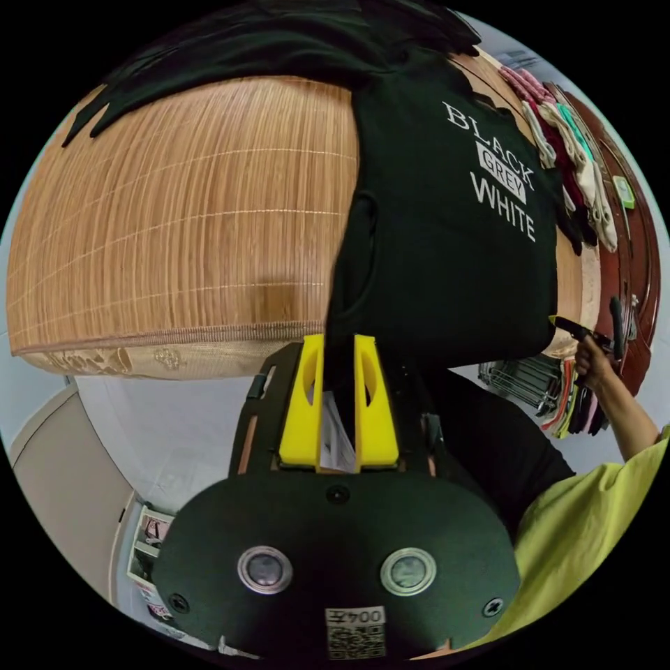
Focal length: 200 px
The range from the camera to point (383,194) is 123mm.
Point (427,230) and point (382,218) sit about 42mm from each other.
The segment joining point (383,194) and point (375,228) has a length of 30mm.
The estimated distance from point (368,180) to point (348,236) is 50mm.
From where the picture was taken, point (375,228) is about 130mm away.
In camera coordinates, point (382,218) has a depth of 129mm.
Looking through the camera, point (354,244) is about 132mm away.
